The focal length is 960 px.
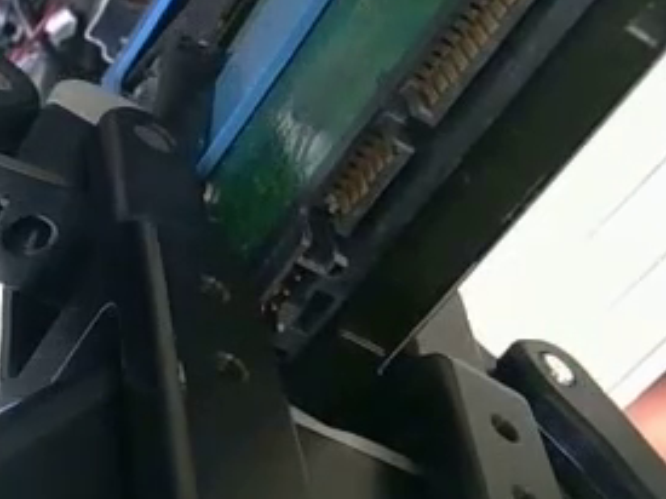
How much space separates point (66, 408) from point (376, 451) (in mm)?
34

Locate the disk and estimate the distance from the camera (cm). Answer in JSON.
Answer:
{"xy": [410, 47], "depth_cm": 10.2}

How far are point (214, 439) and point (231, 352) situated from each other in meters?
0.012

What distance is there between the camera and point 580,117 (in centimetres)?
9.8

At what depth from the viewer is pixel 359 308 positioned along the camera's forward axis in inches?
4.38

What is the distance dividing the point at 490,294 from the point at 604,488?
1.246ft

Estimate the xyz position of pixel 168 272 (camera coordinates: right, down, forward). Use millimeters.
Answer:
(-16, 2, 91)

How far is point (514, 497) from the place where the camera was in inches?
3.70

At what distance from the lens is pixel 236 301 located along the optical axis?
9.3cm

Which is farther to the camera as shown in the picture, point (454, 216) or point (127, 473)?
point (454, 216)

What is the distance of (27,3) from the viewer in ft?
0.979

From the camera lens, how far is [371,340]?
0.371 ft

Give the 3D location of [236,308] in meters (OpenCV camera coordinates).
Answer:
(-0.009, 0.006, 0.092)

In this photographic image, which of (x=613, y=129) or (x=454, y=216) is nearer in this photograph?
(x=454, y=216)

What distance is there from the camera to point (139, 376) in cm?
8.1

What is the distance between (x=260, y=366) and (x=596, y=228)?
407 mm

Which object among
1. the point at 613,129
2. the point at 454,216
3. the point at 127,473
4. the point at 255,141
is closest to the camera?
the point at 127,473

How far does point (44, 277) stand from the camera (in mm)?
107
